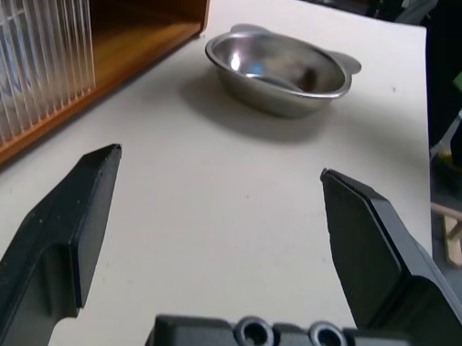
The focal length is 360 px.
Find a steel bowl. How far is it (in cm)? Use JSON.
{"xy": [284, 76], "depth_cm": 41.0}
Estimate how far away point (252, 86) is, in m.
0.330
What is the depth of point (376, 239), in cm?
8.1
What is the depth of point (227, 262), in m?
0.222
